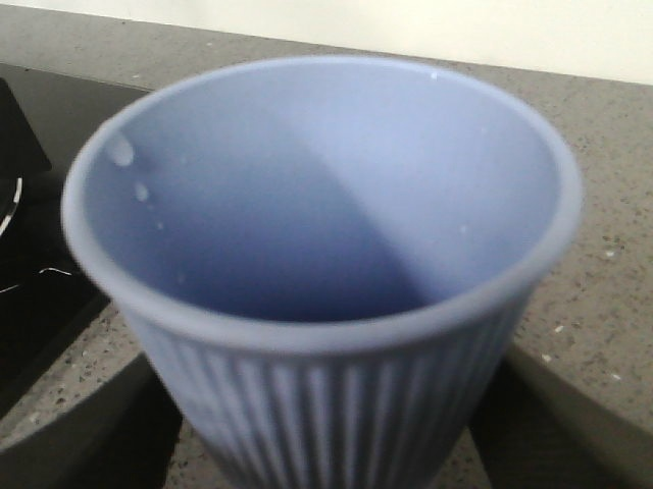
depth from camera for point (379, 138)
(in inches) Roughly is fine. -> 5in
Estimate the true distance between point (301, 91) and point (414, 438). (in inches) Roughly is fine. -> 3in
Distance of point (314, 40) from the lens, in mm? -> 374mm
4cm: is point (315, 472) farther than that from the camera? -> yes
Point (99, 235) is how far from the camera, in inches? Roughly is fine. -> 3in
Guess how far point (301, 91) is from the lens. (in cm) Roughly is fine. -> 12cm
